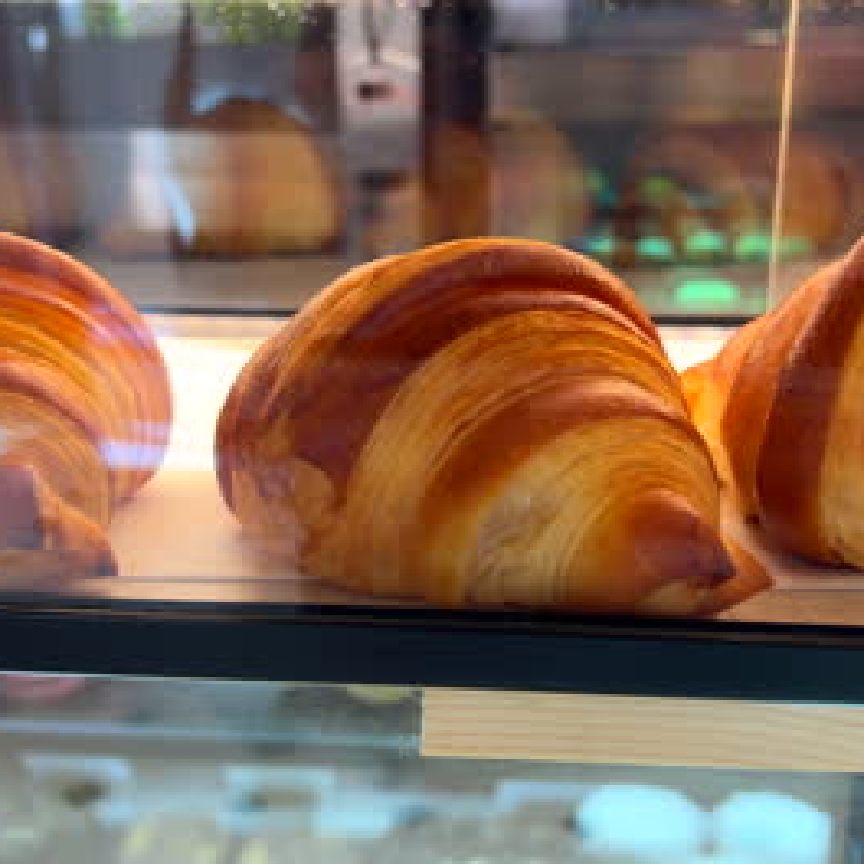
depth from camera for the croissant at (479, 436)
In cm, please. Round it. Answer in JSON.
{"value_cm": 34}
Depth-wise, the surface at (508, 482) or the surface at (571, 96): which comes first? Answer in JSON.
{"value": "surface at (508, 482)"}
So how far away from us is the surface at (57, 345) in this picture? In cm, please. Round it. Answer in JSON.
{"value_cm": 37}
